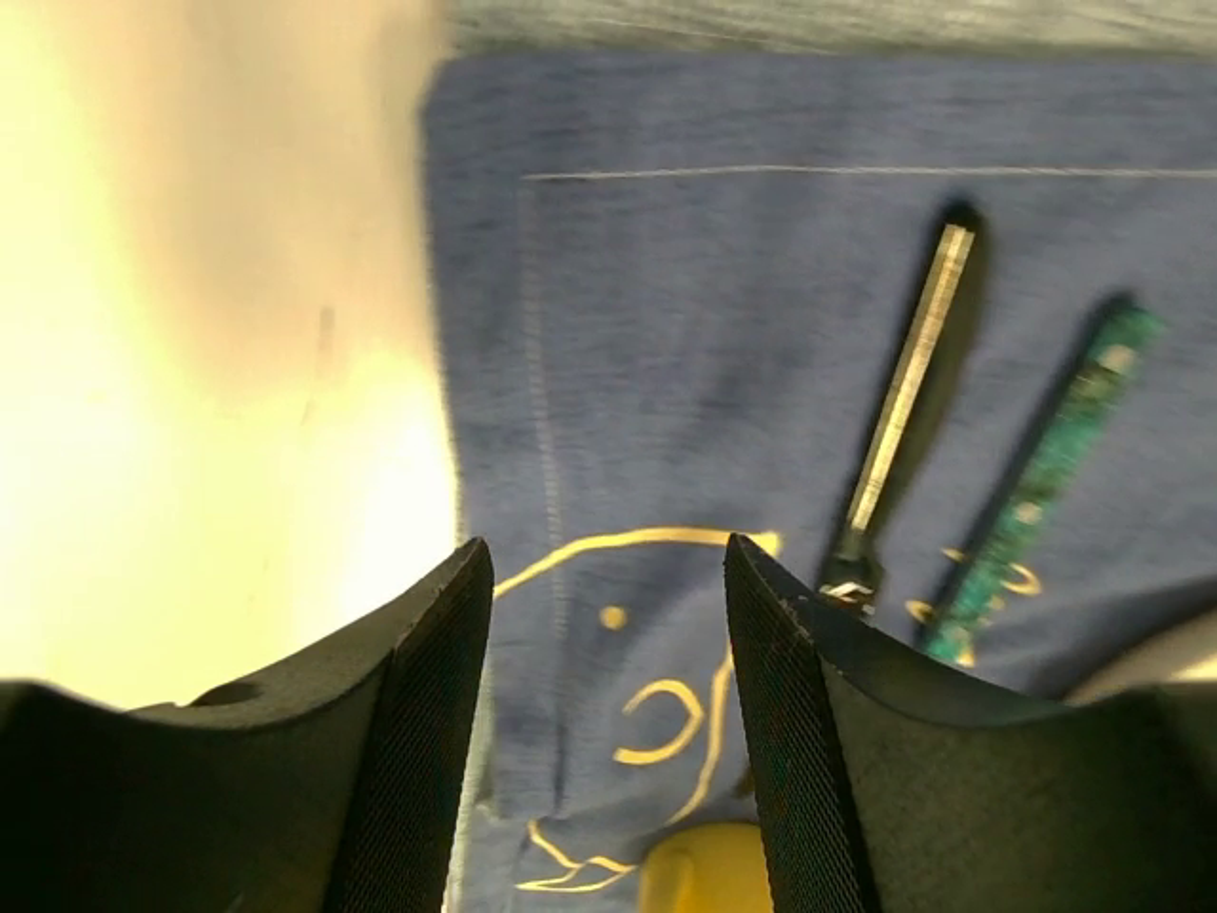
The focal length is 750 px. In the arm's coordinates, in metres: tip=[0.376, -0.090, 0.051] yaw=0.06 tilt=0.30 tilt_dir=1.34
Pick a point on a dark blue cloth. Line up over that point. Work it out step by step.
Dark blue cloth: pixel (677, 238)
Where the gripper would land: (593, 450)
Error right in the picture ≈ 0.019 m
Error up in the picture ≈ 0.052 m
Picture right, in the arm's axes = (cos(yaw), sin(yaw)) = (cos(0.06), sin(0.06)) = (0.998, 0.060)
Picture up, in the arm's axes = (-sin(yaw), cos(yaw)) = (-0.060, 0.998)
Move = error right × picture right + error up × picture up = 0.019 × (0.998, 0.060) + 0.052 × (-0.060, 0.998) = (0.016, 0.053) m
Target = tip + move = (0.376, -0.090) + (0.016, 0.053) = (0.392, -0.037) m
Length of the move = √(0.016² + 0.053²) = 0.055 m
Lined up before moving (within 0.02 m)? 0.055 ≥ 0.02, so no
